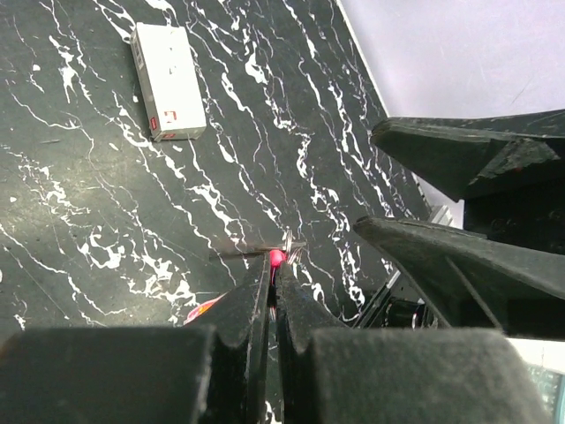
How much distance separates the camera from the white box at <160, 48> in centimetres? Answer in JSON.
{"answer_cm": 36.0}
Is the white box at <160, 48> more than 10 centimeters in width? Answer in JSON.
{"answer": false}
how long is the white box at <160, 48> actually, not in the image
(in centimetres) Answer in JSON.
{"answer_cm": 11.8}
